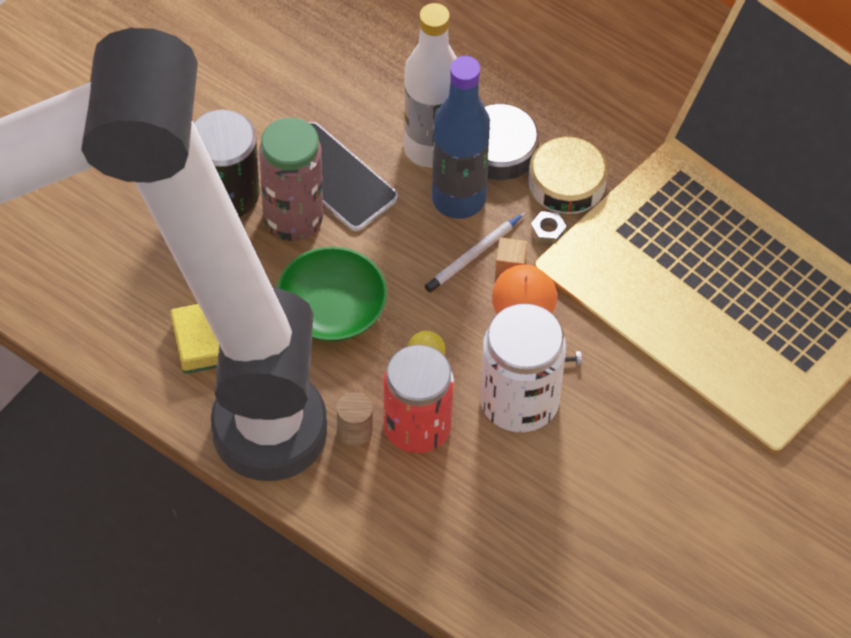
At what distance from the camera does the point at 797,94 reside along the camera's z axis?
2816mm

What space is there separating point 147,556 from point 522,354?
100.7 centimetres

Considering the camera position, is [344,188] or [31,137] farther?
[344,188]

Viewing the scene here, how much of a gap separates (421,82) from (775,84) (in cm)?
38.1

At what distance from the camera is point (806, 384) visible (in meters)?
2.761

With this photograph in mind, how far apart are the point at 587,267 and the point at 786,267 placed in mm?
215

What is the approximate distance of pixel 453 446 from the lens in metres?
2.728

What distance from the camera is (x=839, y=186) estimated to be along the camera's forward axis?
2814mm

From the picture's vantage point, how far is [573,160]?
2880 mm

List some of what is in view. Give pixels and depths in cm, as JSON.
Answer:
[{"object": "jar", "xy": [417, 399], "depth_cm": 263.0}, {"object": "can", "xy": [511, 142], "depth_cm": 289.2}]

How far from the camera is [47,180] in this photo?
2.272m

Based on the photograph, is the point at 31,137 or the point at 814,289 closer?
the point at 31,137

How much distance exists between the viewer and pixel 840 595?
8.675ft

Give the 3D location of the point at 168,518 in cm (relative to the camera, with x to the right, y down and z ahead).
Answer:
(-34.3, 26.7, 351.5)

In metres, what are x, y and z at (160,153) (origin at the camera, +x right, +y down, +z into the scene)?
(-0.225, -0.140, 2.233)

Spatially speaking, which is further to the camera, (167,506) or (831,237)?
(167,506)

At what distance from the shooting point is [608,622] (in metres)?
2.624

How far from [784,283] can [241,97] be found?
0.643 meters
